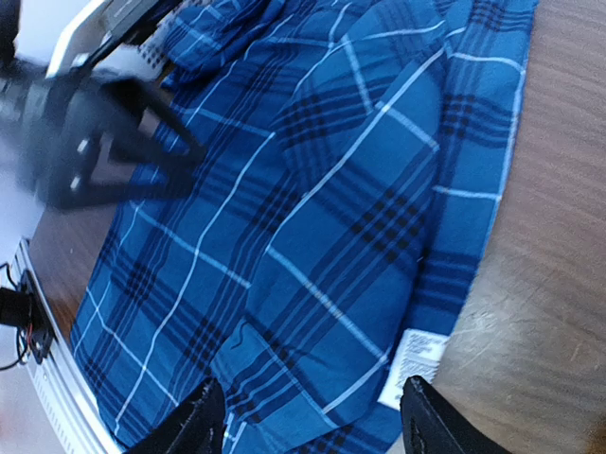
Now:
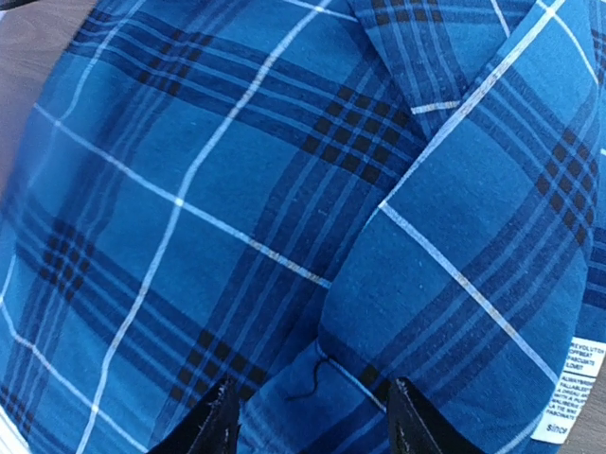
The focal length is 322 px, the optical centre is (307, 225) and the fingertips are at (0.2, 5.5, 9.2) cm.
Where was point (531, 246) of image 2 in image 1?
[347, 263]
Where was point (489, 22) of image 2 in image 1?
[361, 123]
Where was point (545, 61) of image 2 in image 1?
[375, 147]
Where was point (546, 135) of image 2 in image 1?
[370, 196]
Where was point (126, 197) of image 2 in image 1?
[173, 249]
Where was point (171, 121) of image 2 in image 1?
[194, 210]
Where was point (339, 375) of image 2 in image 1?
[253, 333]
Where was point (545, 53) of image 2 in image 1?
[375, 141]
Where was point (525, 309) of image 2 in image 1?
[347, 301]
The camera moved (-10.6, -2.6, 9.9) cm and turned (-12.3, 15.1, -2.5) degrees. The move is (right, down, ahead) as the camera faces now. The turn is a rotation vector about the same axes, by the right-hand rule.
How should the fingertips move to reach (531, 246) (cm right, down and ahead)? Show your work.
Match in image 1: (347, 263)
Lens distortion: too large to triangulate
Depth by eye ≈ 9.5 cm
Right of the camera ≈ 7.9 cm
Down from the camera ≈ 0.8 cm
Offset = (right, down, depth) - fingertips = (7.9, 0.8, 9.5) - (0.2, 5.5, 9.2) = (7.7, -4.7, 0.3) cm
If I closed now, would that point be between the fingertips? no
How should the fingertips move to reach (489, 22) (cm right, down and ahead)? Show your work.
Match in image 1: (361, 123)
Lens distortion: too large to triangulate
Depth by eye ≈ 12.0 cm
Right of the camera ≈ 9.0 cm
Down from the camera ≈ -10.1 cm
Offset = (right, down, depth) - fingertips = (9.0, -10.1, 12.0) - (0.2, 5.5, 9.2) = (8.8, -15.6, 2.8) cm
If I closed now, would that point be between the fingertips? no
